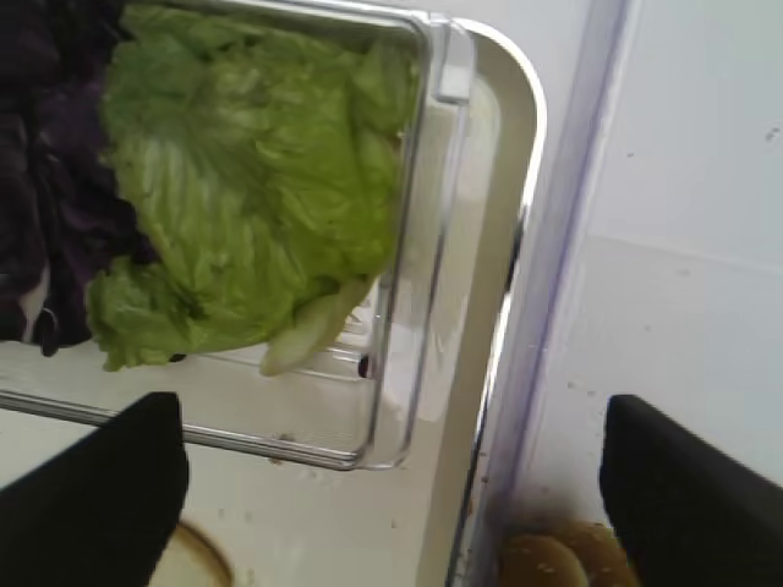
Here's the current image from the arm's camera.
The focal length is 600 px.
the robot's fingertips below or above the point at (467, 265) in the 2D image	Below.
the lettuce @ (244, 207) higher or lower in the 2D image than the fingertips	Higher.
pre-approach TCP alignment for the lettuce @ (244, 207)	Left: 5 centimetres, up: 2 centimetres.
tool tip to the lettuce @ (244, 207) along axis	9 centimetres.
